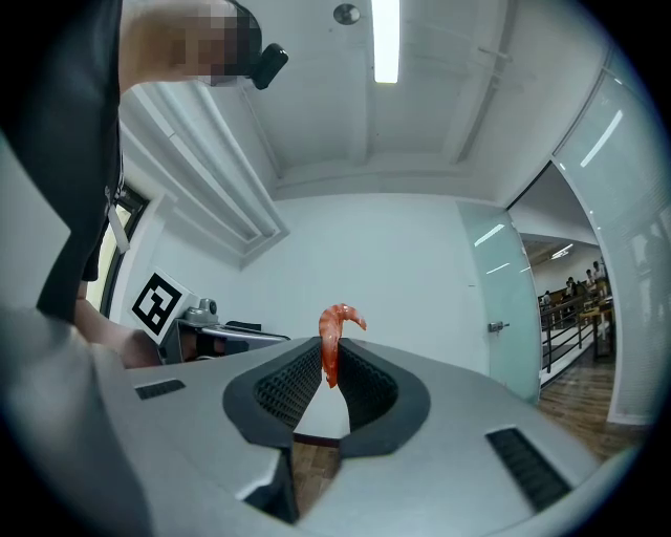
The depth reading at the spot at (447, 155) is 1.85 m.
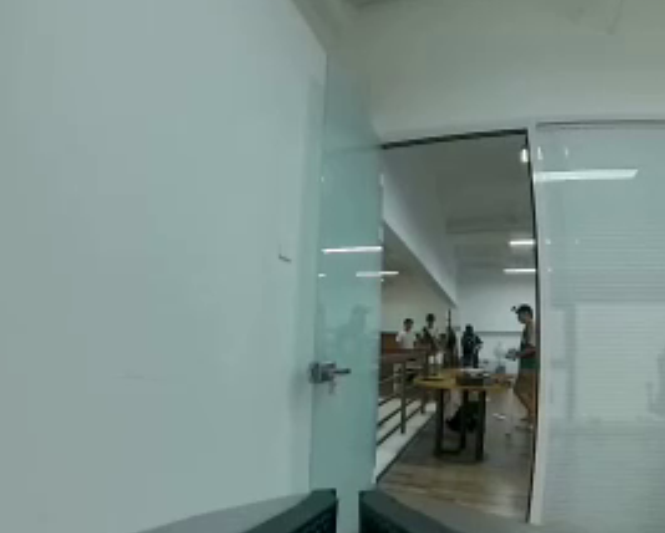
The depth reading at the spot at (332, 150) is 1.62 m.
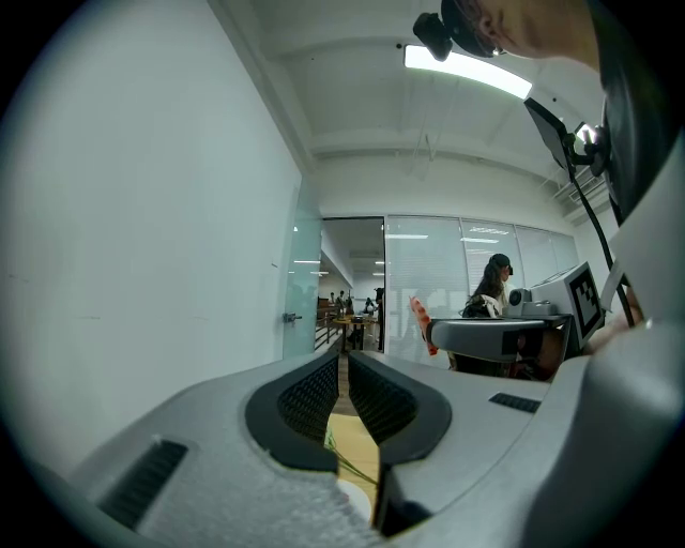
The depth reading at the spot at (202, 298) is 0.59 m.
